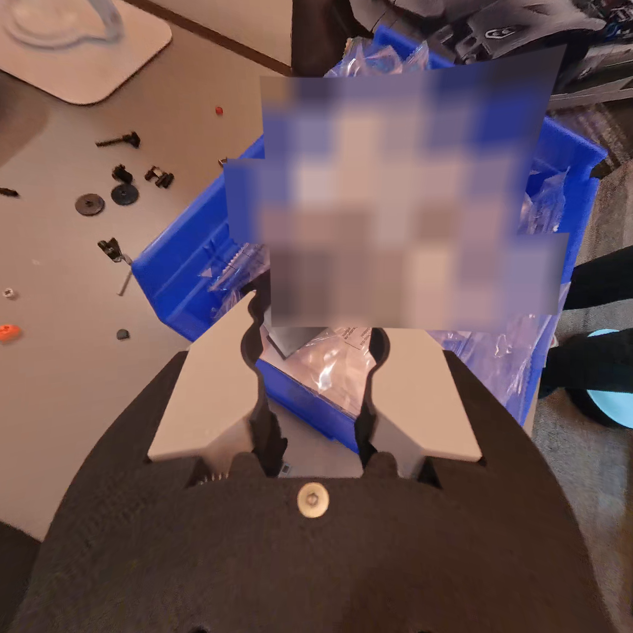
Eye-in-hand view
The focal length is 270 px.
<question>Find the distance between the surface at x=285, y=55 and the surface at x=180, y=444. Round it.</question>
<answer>47 cm or so.</answer>
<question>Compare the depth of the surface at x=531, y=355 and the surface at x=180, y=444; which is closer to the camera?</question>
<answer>The surface at x=180, y=444 is closer to the camera.</answer>
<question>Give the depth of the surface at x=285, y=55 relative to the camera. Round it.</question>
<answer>That's 35 cm.</answer>
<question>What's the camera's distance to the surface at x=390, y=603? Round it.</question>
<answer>It's 4 cm away.</answer>
